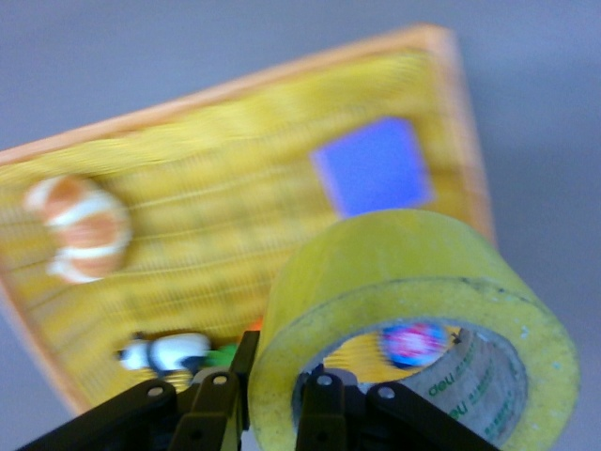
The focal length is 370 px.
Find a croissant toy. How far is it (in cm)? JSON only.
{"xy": [88, 221], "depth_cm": 29.7}
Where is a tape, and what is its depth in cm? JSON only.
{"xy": [382, 270], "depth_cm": 10.4}
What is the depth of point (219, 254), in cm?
34.7
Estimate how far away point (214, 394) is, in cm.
11.3
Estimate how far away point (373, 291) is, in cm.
10.1
